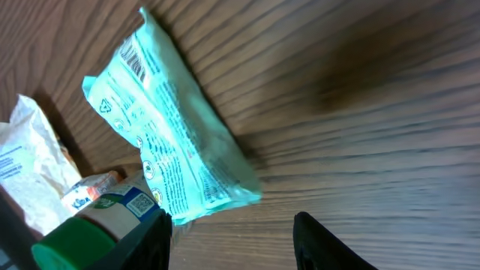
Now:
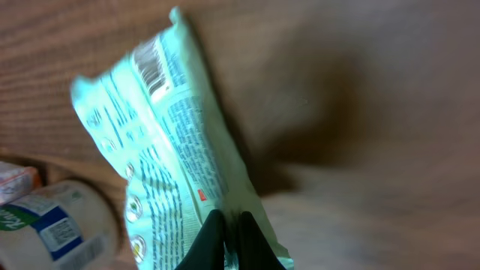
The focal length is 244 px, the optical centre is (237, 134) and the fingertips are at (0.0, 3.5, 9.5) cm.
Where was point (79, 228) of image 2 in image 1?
[152, 198]
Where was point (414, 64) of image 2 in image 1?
out of view
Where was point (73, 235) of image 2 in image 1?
[150, 204]
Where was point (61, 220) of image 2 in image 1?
[138, 195]
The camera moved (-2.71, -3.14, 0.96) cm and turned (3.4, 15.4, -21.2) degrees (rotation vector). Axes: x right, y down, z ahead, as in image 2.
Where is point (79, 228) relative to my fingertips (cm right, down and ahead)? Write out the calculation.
In image 1: (152, 198)
Lens distortion: small
Corrected for the turn = (152, 198) rotated by (-3.4, -15.4, 21.2) degrees = (43, 170)
Parallax in y = 170 - 228 = -58 px
Pixels from centre = 170 - 134 = 36 px
Depth = (focal length × move down - pixels from centre × move ahead) / parallax = (244 × (-3.14) - 36 × 0.96) / (-58) = (-766.16 - 34.56) / (-58) = -800.72 / (-58) = 13.8 cm
Right of the camera ≈ -9.1 cm
Down from the camera ≈ 5.4 cm
From the fingertips = (right, down, depth) - fingertips = (-9.1, 5.4, 13.8) - (0.0, 3.5, 9.5) = (-9.1, 1.9, 4.3) cm
Between the fingers? no
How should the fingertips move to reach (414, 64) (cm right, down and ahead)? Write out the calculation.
In image 1: out of view, so can't triangulate
Estimated depth ≈ 9.2 cm
Right of the camera = (x - centre x) × depth / focal length = (414 - 237) × 9.2 / 244 = 6.7 cm
Down from the camera = (y - centre y) × depth / focal length = (64 - 134) × 9.2 / 244 = -2.6 cm
From the fingertips = (right, down, depth) - fingertips = (6.7, -2.6, 9.2) - (0.0, 3.5, 9.5) = (6.7, -6.1, -0.3) cm
Between the fingers? no
